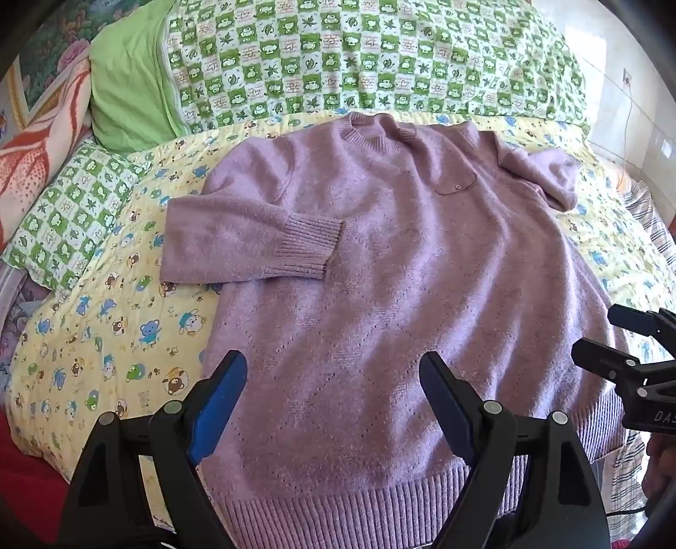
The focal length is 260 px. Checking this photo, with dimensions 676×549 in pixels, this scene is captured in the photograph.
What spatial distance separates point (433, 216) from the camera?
31.5cm

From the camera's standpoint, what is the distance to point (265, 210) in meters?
0.291

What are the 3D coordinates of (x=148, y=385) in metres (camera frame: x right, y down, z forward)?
(-0.190, 0.104, 0.204)

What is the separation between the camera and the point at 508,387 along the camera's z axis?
6.89 inches

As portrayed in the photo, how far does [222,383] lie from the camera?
8.7 cm

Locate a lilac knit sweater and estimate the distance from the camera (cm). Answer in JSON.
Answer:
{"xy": [380, 275], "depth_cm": 26.1}

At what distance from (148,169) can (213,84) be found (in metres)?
0.233

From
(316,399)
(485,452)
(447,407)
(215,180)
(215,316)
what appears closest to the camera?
(485,452)

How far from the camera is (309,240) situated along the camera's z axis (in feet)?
0.906

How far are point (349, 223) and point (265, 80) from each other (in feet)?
1.296

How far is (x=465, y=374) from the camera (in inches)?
7.38

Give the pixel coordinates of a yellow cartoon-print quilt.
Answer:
(106, 338)

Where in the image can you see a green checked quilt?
(359, 59)

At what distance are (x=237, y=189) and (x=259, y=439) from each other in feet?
1.015

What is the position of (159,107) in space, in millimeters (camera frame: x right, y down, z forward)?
(-388, -396, 388)

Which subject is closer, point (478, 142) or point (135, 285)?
point (135, 285)

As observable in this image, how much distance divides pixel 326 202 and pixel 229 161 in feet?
0.557

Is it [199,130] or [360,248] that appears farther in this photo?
[199,130]

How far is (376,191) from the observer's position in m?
0.345

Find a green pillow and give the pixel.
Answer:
[127,93]

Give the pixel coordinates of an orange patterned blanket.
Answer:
[38, 144]

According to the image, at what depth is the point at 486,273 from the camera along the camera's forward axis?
0.247 meters
